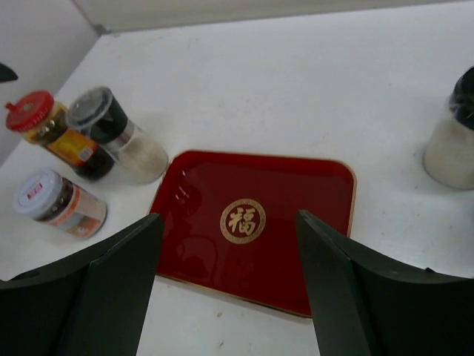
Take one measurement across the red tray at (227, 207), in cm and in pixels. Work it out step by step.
True span ≈ 16.4 cm
Opposite edges: (229, 294), (268, 156)
Span in the image = √((268 − 229)² + (294 − 156)²) = 143 px
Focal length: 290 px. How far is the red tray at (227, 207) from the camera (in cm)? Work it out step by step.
Depth = focal length × true span ÷ span in the image = 290 × 16.4 ÷ 143 = 33.3 cm
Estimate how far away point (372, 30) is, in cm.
43.5
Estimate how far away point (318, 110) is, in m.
0.39
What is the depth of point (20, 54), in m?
0.62
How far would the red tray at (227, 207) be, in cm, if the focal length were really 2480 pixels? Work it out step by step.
Depth = focal length × true span ÷ span in the image = 2480 × 16.4 ÷ 143 = 284.4 cm
